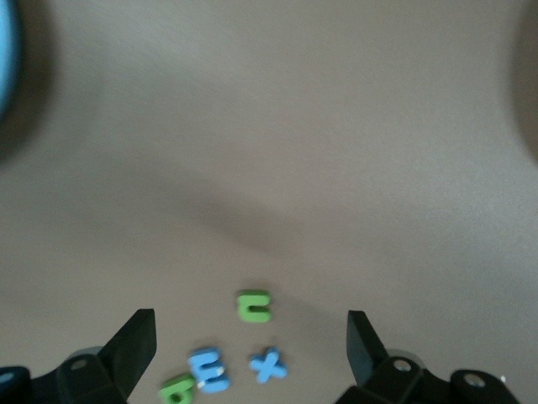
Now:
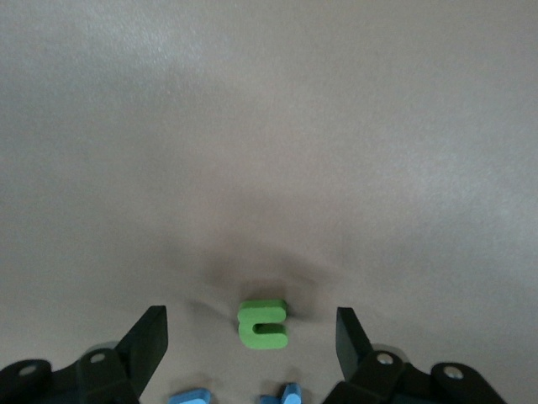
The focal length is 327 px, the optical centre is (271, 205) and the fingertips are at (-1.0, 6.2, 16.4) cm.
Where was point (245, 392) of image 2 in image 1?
[241, 351]
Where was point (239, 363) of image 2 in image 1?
[238, 331]
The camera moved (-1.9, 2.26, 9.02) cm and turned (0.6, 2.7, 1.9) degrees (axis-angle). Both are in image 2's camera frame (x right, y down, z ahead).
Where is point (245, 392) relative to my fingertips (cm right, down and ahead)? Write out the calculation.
Same point in image 1: (241, 351)
Lens distortion: small
Without the rotation = (241, 351) rotated by (-0.6, -2.7, -1.9) degrees = (230, 357)
Disparity in y = 357 - 392 = -35 px
Pixels from centre = 357 - 205 = 152 px
Depth = (focal length × move down - pixels from centre × move ahead) / disparity = (327 × 2.26 - 152 × 9.02) / (-35) = (739.02 - 1371.04) / (-35) = -632.02 / (-35) = 18.1 cm
Right of the camera = (x - centre x) × depth / focal length = (245 - 271) × 18.1 / 327 = -1.4 cm
Down from the camera = (y - centre y) × depth / focal length = (392 - 205) × 18.1 / 327 = 10.4 cm
From the fingertips = (right, down, depth) - fingertips = (-1.4, 10.4, 18.1) - (-1.0, 6.2, 16.4) = (-0.4, 4.2, 1.7) cm
Between the fingers? no
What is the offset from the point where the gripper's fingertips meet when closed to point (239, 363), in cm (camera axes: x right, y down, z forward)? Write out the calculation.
Same point in image 1: (238, 331)
Lens distortion: small
Without the rotation = (238, 331) rotated by (-0.6, -2.7, -1.9) degrees = (226, 337)
Disparity in y = 337 - 363 = -26 px
Pixels from centre = 337 - 205 = 132 px
Depth = (focal length × move down - pixels from centre × move ahead) / disparity = (327 × 2.26 - 132 × 9.02) / (-26) = (739.02 - 1190.64) / (-26) = -451.62 / (-26) = 17.4 cm
Right of the camera = (x - centre x) × depth / focal length = (239 - 271) × 17.4 / 327 = -1.7 cm
Down from the camera = (y - centre y) × depth / focal length = (363 - 205) × 17.4 / 327 = 8.4 cm
From the fingertips = (right, down, depth) - fingertips = (-1.7, 8.4, 17.4) - (-1.0, 6.2, 16.4) = (-0.7, 2.2, 1.0) cm
Between the fingers? no
